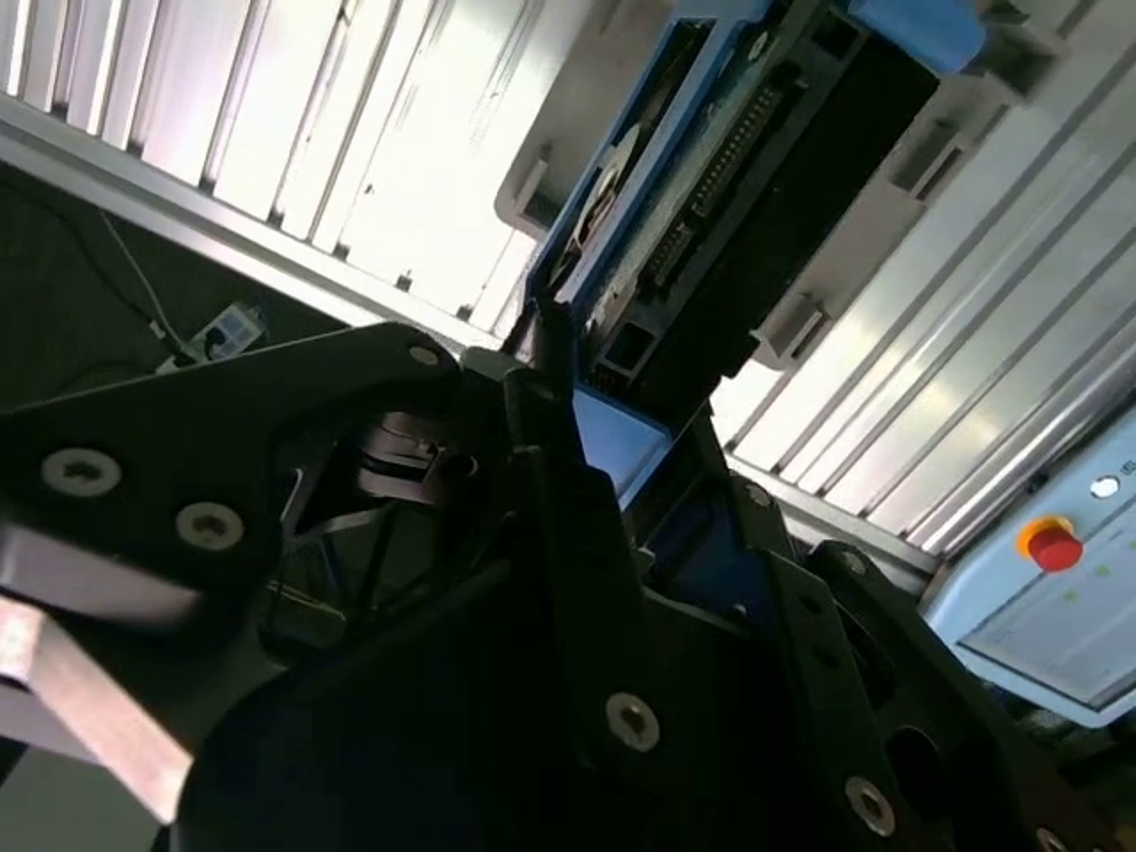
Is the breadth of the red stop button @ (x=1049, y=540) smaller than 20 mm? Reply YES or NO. NO
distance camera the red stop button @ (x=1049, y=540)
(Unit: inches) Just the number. 18.1
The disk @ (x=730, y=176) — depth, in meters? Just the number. 0.106
